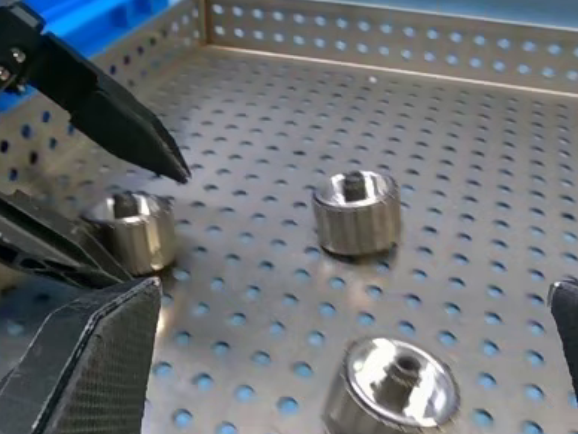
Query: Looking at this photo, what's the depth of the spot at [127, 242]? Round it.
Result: 22 centimeters
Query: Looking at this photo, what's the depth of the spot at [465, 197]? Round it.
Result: 27 centimeters
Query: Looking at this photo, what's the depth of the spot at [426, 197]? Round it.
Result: 27 centimeters
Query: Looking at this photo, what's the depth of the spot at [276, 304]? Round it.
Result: 22 centimeters
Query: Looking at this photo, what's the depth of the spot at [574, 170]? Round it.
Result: 29 centimeters
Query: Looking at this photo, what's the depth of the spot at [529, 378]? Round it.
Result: 19 centimeters
